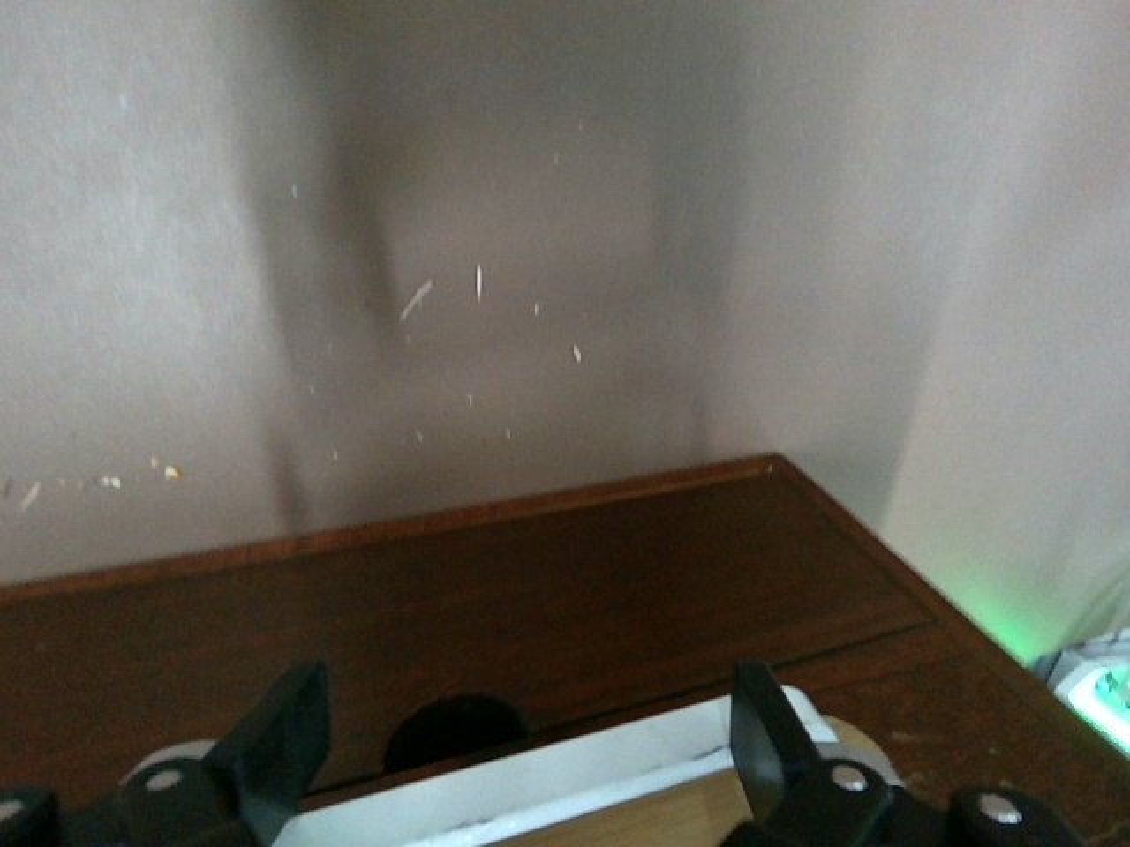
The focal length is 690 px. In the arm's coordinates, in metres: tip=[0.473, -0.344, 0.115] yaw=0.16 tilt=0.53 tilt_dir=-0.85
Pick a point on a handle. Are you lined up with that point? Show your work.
Handle: at (585, 772)
Where the gripper would land: (527, 689)
Error right in the image ≈ 0.006 m
Error up in the image ≈ 0.001 m
Image right, in the arm's axes = (cos(yaw), sin(yaw)) = (cos(0.16), sin(0.16)) = (0.987, 0.159)
Image up, in the arm's axes = (-sin(yaw), cos(yaw)) = (-0.159, 0.987)
Move = error right · image right + error up · image up = 0.006 · (0.987, 0.159) + 0.001 · (-0.159, 0.987) = (0.006, 0.002) m
Target = tip + move = (0.473, -0.344) + (0.006, 0.002) = (0.479, -0.342) m
Distance to move = √(0.006² + 0.002²) = 0.006 m
Lined up (within 0.02 m)? 0.006 < 0.02, so yes
